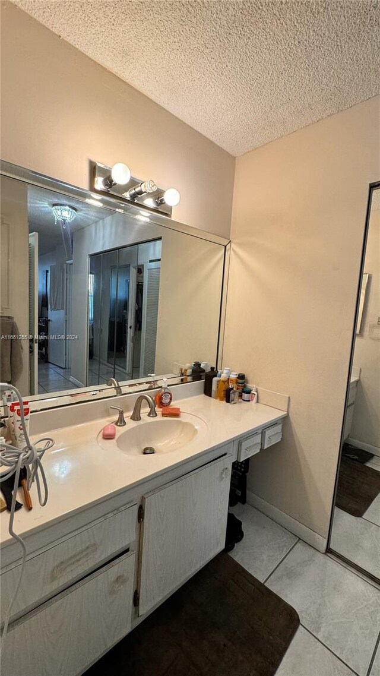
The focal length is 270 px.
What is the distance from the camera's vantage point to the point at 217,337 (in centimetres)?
198

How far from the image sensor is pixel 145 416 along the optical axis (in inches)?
56.3

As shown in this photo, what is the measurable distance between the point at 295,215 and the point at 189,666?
2097mm

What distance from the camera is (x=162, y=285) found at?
1.70 meters

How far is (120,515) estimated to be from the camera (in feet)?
2.99

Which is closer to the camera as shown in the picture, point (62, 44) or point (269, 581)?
point (62, 44)

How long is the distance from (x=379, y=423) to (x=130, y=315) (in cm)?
165

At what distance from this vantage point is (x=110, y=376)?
4.82ft

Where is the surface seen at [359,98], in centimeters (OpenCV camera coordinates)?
(79, -112, 128)

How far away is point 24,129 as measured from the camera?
1024 mm

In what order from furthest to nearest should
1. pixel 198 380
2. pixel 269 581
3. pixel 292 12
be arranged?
1. pixel 198 380
2. pixel 269 581
3. pixel 292 12

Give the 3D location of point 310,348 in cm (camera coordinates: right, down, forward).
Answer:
(67, 6, 152)

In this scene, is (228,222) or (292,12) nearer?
(292,12)

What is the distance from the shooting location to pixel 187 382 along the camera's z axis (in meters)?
1.81

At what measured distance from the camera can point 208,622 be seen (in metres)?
1.18

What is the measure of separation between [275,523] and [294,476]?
368mm

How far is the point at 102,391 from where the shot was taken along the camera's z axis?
139 centimetres

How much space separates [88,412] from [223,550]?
43.4 inches

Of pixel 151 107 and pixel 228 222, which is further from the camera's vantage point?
pixel 228 222

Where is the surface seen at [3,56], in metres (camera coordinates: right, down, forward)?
(-0.65, -0.98, 0.95)

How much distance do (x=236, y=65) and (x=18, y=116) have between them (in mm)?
908

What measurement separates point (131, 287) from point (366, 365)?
4.71 feet

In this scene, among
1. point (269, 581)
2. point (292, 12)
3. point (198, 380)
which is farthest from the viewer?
point (198, 380)
